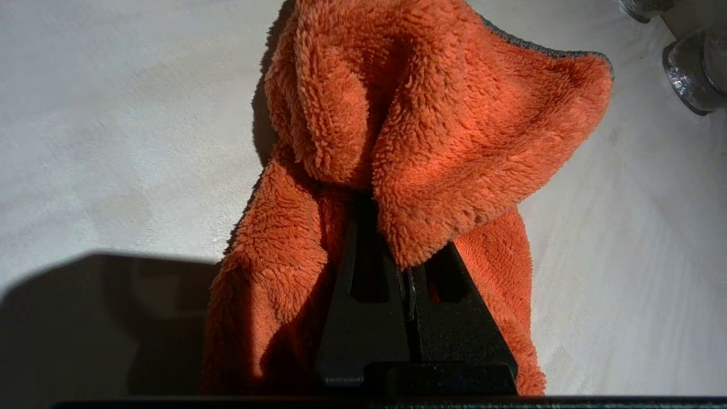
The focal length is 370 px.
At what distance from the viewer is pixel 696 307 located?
0.688 feet

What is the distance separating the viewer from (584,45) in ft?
0.806

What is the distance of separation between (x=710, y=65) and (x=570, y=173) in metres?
0.178

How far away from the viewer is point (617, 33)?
27.0 cm

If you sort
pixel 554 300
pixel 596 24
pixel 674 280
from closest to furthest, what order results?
pixel 554 300, pixel 674 280, pixel 596 24

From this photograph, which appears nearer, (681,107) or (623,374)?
(623,374)

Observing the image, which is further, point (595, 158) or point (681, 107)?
point (681, 107)

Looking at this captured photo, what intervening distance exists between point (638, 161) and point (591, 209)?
6.9 cm

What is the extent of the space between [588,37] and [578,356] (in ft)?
0.698

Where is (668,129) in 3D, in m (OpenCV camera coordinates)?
(0.217, -0.055, 0.259)

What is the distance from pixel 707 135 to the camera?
283 mm

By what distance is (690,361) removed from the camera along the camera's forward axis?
0.632 feet

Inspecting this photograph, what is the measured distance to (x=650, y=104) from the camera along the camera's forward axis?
0.851ft

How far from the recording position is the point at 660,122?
0.848 ft

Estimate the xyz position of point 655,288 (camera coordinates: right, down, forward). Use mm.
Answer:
(160, 45, 199)

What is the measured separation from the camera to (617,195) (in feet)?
0.686

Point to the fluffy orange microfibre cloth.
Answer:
[421,120]

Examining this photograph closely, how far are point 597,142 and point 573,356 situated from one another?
0.418 ft
